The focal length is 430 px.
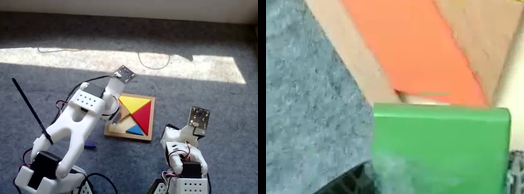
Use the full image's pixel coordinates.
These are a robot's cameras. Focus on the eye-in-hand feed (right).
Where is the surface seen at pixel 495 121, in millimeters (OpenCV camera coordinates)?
(27, 7, 115)

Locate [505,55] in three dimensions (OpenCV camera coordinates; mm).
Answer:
(36, -14, 143)

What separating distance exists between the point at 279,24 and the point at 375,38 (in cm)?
3.6

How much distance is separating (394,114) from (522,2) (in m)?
0.057

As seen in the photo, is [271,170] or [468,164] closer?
[468,164]

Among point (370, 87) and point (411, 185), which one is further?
point (370, 87)

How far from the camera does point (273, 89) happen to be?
0.160 meters

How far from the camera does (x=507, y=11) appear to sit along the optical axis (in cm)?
13.9

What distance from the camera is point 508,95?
0.152m

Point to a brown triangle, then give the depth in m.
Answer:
(482, 35), 0.141 m

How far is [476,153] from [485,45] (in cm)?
4.2

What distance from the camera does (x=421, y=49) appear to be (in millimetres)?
144

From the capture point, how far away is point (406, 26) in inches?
5.63

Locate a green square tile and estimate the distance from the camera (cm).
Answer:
(437, 158), 11.8 cm

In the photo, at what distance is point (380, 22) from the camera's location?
14.4 centimetres

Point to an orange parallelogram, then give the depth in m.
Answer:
[398,24], 0.143 m

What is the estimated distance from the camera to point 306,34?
15.5 centimetres

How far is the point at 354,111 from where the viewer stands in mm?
162

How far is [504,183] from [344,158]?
0.226 ft
